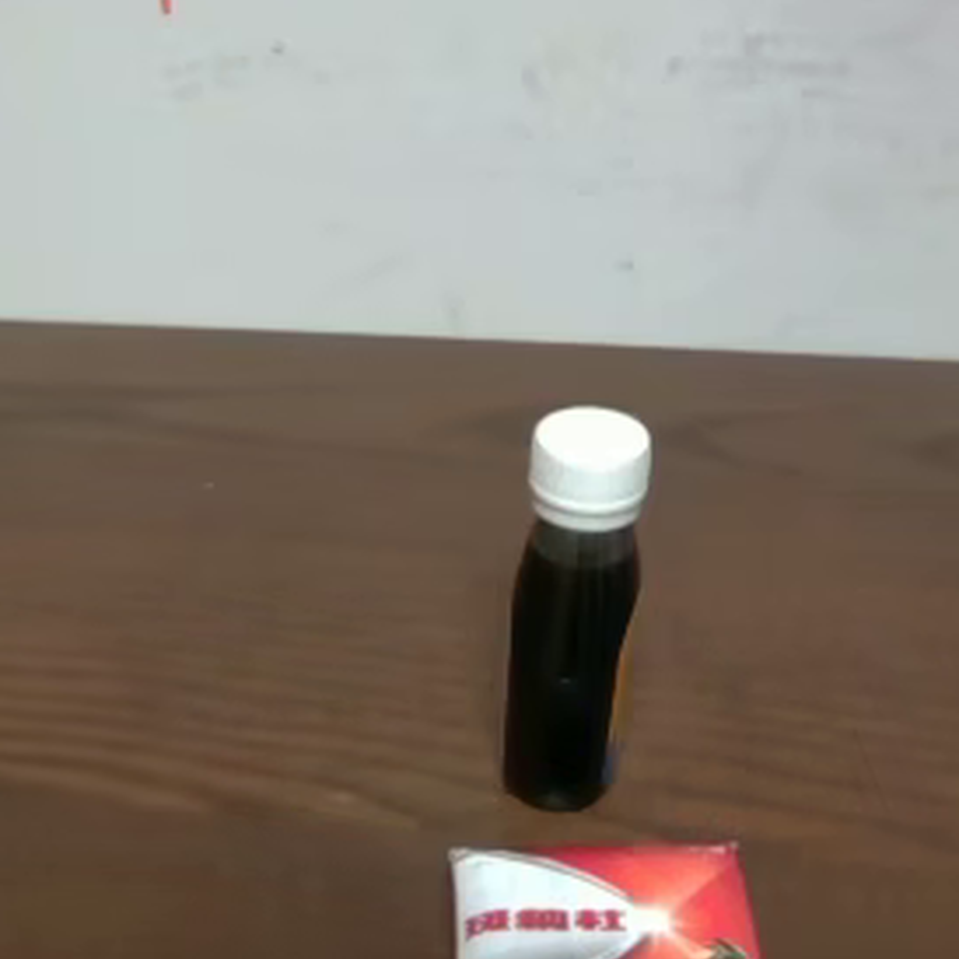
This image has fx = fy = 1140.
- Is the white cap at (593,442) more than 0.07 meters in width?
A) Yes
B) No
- B
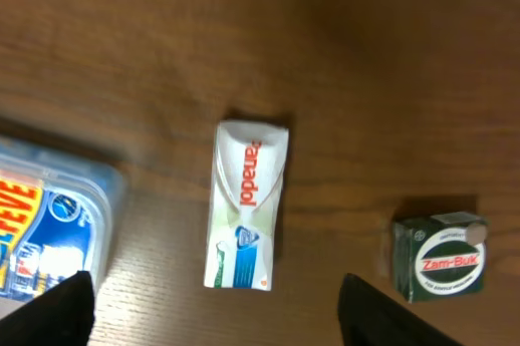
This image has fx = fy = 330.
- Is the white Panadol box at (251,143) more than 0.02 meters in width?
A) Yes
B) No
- A
